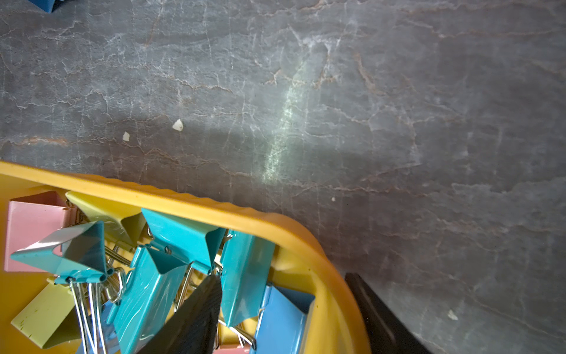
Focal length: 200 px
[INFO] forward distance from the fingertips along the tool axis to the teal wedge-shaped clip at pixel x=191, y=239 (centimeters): 3
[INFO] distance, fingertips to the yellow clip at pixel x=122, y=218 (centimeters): 11
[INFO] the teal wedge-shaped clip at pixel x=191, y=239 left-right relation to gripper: left
